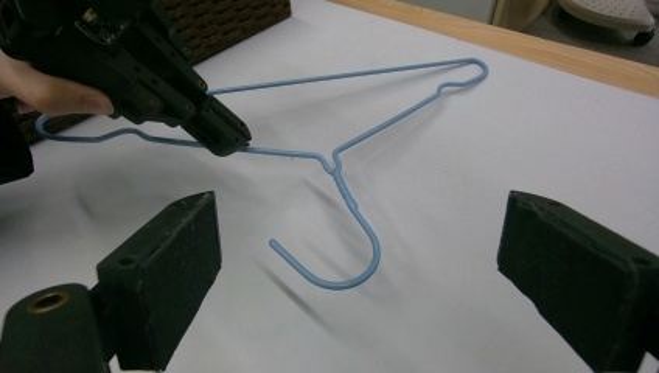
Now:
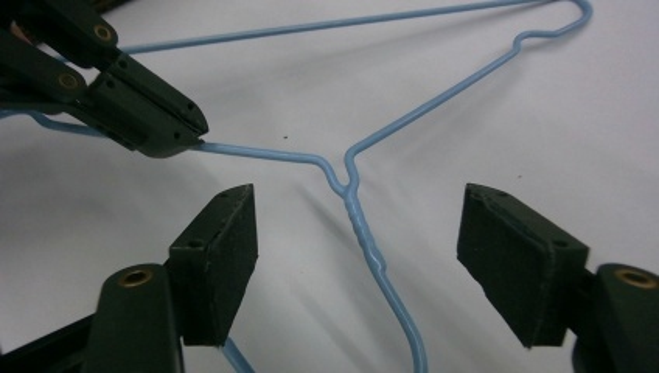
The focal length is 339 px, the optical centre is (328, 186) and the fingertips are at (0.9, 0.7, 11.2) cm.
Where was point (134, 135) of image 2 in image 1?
[212, 139]
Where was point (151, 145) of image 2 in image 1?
[220, 145]
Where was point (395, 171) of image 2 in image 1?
[363, 169]
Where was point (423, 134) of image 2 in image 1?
[381, 145]
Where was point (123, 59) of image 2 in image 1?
[211, 98]
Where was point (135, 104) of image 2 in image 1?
[215, 120]
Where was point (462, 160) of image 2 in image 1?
[407, 162]
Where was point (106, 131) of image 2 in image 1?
[199, 135]
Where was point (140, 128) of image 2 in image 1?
[217, 134]
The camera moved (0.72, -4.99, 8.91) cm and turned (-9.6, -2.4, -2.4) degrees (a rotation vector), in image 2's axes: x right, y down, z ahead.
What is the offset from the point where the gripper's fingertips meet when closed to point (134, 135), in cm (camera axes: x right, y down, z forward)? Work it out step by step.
Same point in image 1: (212, 139)
Lens distortion: small
Without the rotation = (212, 139) rotated by (9.6, 2.4, 2.4) degrees = (227, 75)
Parallax in x = 227 − 134 = 93 px
Pixels from centre = 227 − 328 = -101 px
Depth = (focal length × move right − pixels from centre × move ahead) / parallax = (339 × 0.72 − (-101) × 8.91) / 93 = (244.08 − (-899.91)) / 93 = 1143.99 / 93 = 12.3 cm
Right of the camera = (x − centre x) × depth / focal length = (134 − 328) × 12.3 / 339 = -7.0 cm
Down from the camera = (y − centre y) × depth / focal length = (135 − 186) × 12.3 / 339 = -1.9 cm
From the fingertips = (right, down, depth) − fingertips = (-7.0, -1.9, 12.3) − (0.9, 0.7, 11.2) = (-7.9, -2.6, 1.1) cm
Between the fingers? no
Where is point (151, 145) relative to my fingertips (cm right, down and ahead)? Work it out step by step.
Same point in image 1: (220, 145)
Lens distortion: small
Without the rotation = (220, 145) rotated by (9.6, 2.4, 2.4) degrees = (235, 82)
Parallax in x = 235 − 151 = 84 px
Pixels from centre = 235 − 328 = -93 px
Depth = (focal length × move right − pixels from centre × move ahead) / parallax = (339 × 0.72 − (-93) × 8.91) / 84 = (244.08 − (-828.63)) / 84 = 1072.71 / 84 = 12.8 cm
Right of the camera = (x − centre x) × depth / focal length = (151 − 328) × 12.8 / 339 = -6.7 cm
Down from the camera = (y − centre y) × depth / focal length = (145 − 186) × 12.8 / 339 = -1.5 cm
From the fingertips = (right, down, depth) − fingertips = (-6.7, -1.5, 12.8) − (0.9, 0.7, 11.2) = (-7.6, -2.2, 1.6) cm
Between the fingers? no
